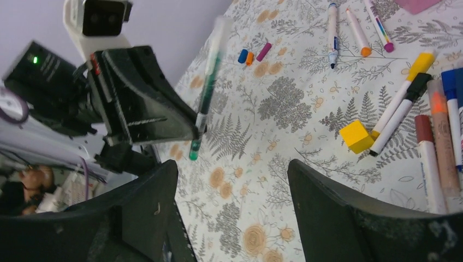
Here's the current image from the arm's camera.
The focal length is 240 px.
Let me check the distance from the marker @ x=417, y=89 to the yellow block @ x=359, y=141. Reply in plain English.
About 0.081 metres.
Can you estimate how wide the yellow block @ x=359, y=141 actually is? Reply in plain English.
Roughly 0.025 metres.
Work out how far the yellow block @ x=359, y=141 is from the camera's viewpoint. Reply in plain English.
Around 0.261 metres.
